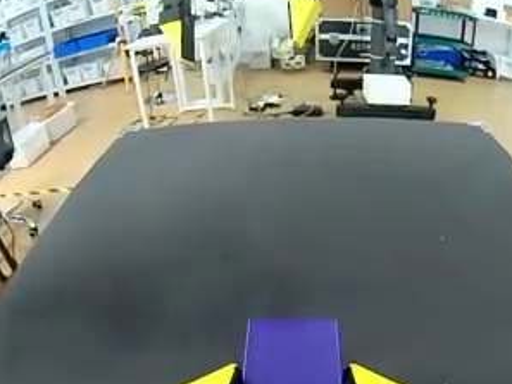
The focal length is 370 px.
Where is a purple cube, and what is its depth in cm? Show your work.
Location: (290, 348)
Edge pixels: (243, 377), (340, 377)
Size in the image = 340 - 243 = 97 px
Real size: about 2.7 cm
Depth = focal length * real size / size in the image = 370 * 2.7 / 97 = 10.3 cm
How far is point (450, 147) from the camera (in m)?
0.532
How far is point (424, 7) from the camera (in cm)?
324.0
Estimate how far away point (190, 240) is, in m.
0.376
